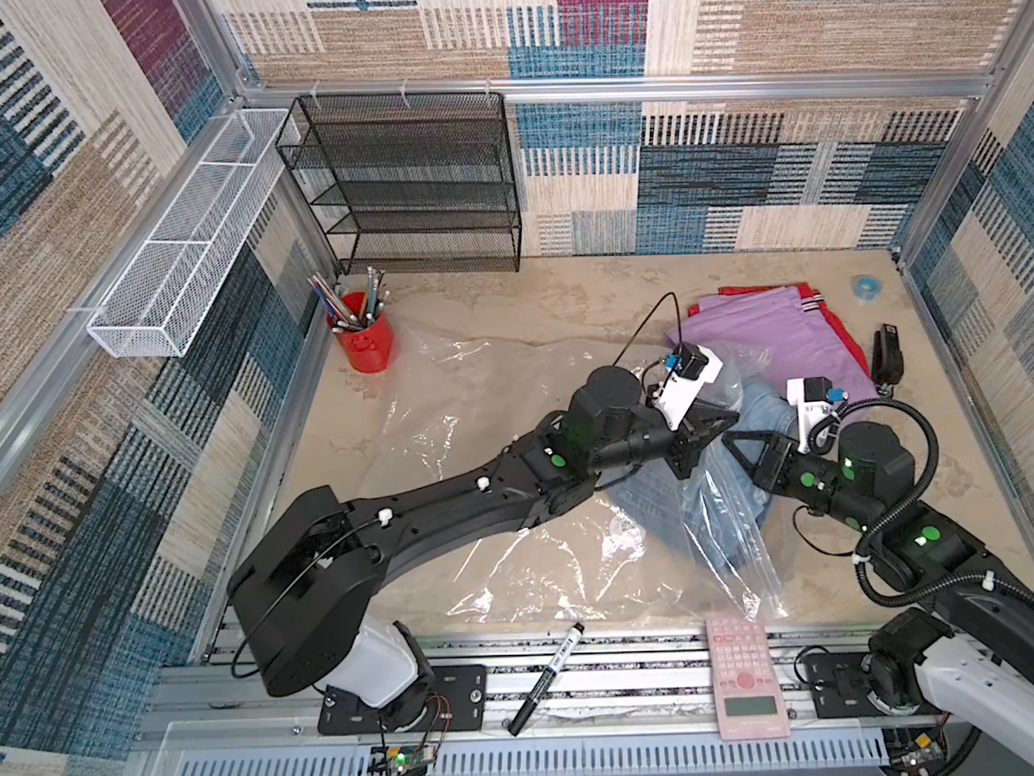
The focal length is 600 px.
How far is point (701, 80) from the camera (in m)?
0.965
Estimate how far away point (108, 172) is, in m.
0.703
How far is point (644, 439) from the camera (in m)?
0.655
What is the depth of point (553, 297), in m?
1.174
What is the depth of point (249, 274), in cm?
99.3
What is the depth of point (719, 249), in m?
1.266
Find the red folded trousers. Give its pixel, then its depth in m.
(807, 294), 1.105 m
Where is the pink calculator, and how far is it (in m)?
(750, 697), 0.741 m
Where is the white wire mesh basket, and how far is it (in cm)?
(163, 295), 72.5 cm
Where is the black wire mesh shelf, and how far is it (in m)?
(405, 181), 1.118 m
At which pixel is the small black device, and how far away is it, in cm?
(886, 370), 100.1 cm
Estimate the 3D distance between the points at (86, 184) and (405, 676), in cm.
64.2
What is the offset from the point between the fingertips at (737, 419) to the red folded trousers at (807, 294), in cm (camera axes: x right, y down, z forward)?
21.8, -16.6, 37.6
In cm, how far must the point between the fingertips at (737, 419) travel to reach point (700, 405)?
6.3
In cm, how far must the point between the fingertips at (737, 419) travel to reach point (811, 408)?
8.7
